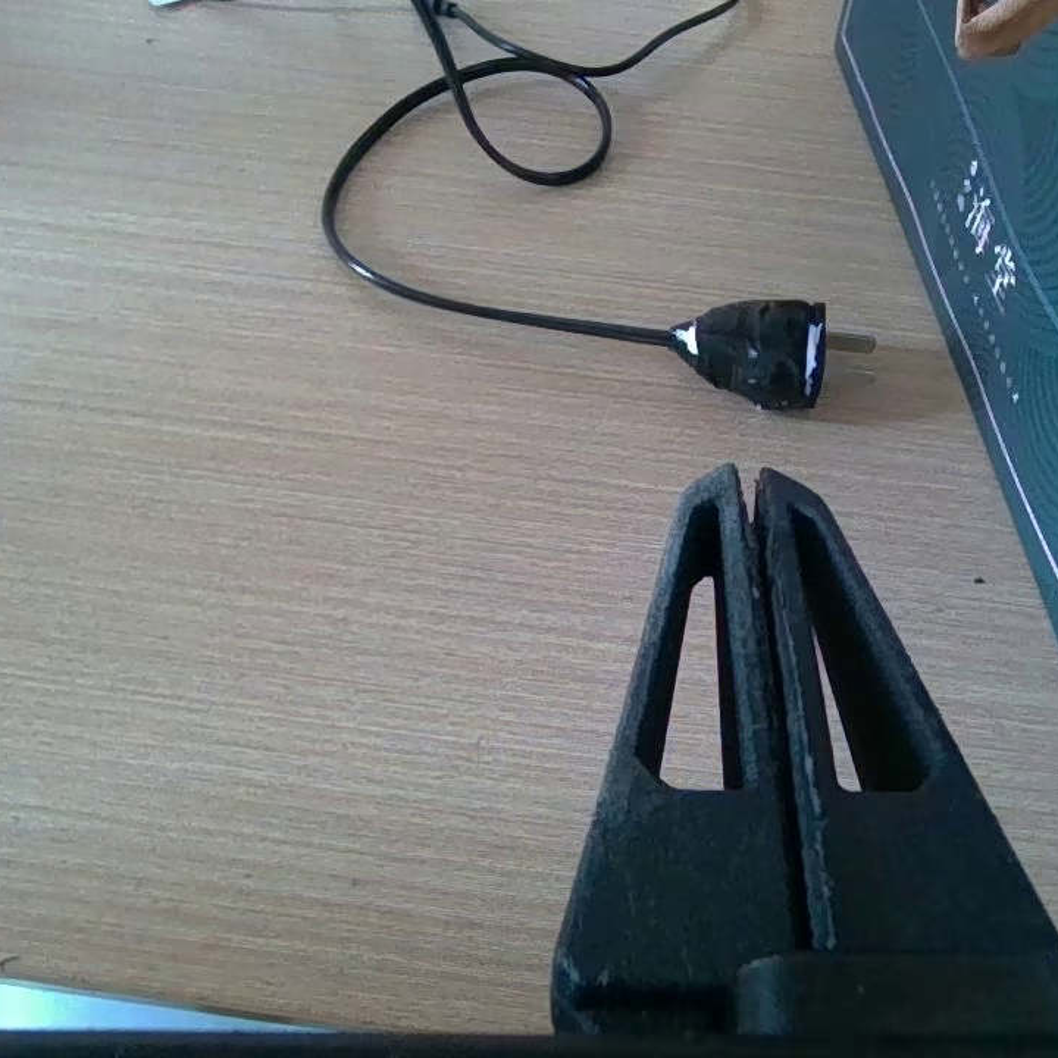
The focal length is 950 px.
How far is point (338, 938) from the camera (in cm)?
20.7
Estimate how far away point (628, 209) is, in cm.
32.5
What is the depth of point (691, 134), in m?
0.345
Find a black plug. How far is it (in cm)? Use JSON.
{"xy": [760, 343], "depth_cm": 26.9}
